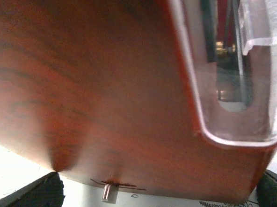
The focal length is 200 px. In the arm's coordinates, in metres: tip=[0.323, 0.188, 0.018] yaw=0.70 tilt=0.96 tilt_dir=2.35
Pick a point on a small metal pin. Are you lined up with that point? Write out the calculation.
Small metal pin: pixel (107, 191)
Spot straight below the gripper: (161, 185)
Offset right in the image ~ -0.029 m
Offset up in the image ~ -0.002 m
Image right, in the arm's axes = (cos(yaw), sin(yaw)) = (cos(0.70), sin(0.70)) = (0.765, 0.644)
Image up, in the arm's axes = (-sin(yaw), cos(yaw)) = (-0.644, 0.765)
Move = offset right * image right + offset up * image up = -0.029 * (0.765, 0.644) + (-0.002) * (-0.644, 0.765) = (-0.021, -0.020) m
Target = tip + move = (0.323, 0.188) + (-0.021, -0.020) = (0.302, 0.168) m
Length of the move = sqrt((-0.021)**2 + (-0.020)**2) = 0.029 m
Lined up (within 0.02 m)? 0.029 >= 0.02, so no
